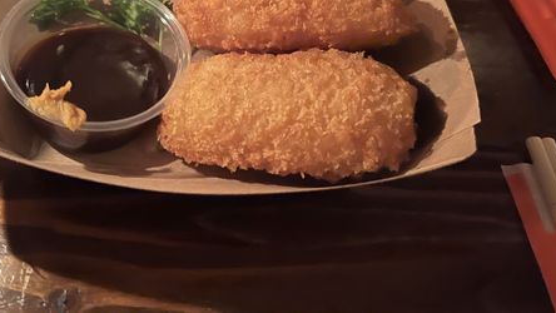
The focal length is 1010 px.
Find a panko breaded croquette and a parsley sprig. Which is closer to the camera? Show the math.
Panko breaded croquette: pixel (292, 114), depth ≈ 37.1 cm
Parsley sprig: pixel (115, 6), depth ≈ 41.7 cm
Compare the depths: 37.1 < 41.7
Answer: panko breaded croquette
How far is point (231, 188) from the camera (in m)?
0.360
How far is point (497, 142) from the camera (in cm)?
39.6
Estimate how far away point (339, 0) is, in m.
0.401
